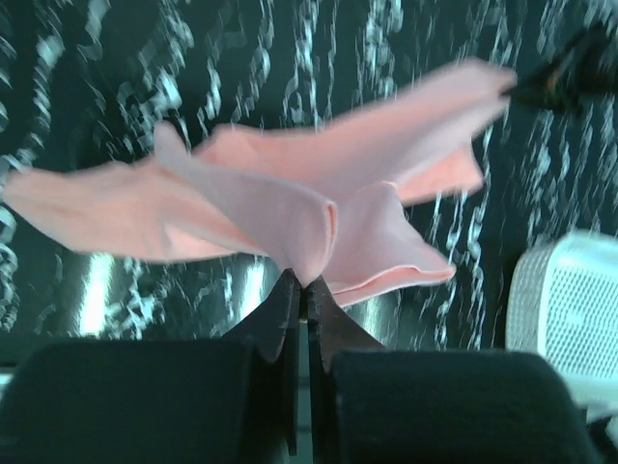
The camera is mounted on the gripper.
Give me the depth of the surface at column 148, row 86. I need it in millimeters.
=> ~434 millimeters
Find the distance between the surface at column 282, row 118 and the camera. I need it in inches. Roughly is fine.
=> ~19 inches
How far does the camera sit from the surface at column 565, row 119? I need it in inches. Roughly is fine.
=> ~26 inches
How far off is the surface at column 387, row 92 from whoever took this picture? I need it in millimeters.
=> ~543 millimeters
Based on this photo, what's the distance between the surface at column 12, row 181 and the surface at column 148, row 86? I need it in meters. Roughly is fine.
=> ~0.17 meters
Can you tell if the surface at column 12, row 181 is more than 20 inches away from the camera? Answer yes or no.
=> no
